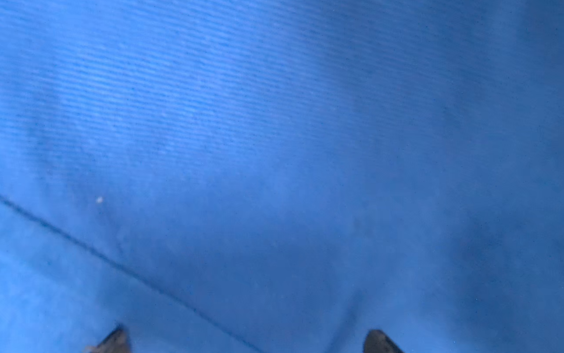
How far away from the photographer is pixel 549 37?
0.100m

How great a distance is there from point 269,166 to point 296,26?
1.45 inches

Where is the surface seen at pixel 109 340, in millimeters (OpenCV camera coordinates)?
(-50, 44, 79)

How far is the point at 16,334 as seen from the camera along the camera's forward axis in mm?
76

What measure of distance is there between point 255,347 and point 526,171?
110mm

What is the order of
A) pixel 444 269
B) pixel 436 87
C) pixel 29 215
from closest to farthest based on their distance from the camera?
1. pixel 29 215
2. pixel 436 87
3. pixel 444 269

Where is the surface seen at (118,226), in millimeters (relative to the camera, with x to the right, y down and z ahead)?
(-46, 13, 78)

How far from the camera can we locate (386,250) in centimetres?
11.1

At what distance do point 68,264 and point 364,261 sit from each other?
9.5 cm

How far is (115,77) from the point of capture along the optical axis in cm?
6.9

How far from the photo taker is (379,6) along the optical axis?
85 mm

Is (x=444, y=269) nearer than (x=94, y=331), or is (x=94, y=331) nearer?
(x=94, y=331)

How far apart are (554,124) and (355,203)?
70 millimetres

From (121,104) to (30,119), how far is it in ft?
0.069

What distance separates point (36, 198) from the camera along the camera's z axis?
0.068 m

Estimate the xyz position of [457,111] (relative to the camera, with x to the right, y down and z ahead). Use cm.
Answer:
(5.5, -1.9, 10.2)

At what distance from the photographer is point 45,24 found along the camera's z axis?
0.200 feet

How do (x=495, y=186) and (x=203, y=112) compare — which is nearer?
(x=203, y=112)

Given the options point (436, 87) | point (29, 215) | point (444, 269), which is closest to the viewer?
point (29, 215)

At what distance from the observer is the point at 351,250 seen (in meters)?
0.107

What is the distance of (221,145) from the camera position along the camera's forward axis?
0.274 feet

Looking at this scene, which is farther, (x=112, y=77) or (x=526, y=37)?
(x=526, y=37)
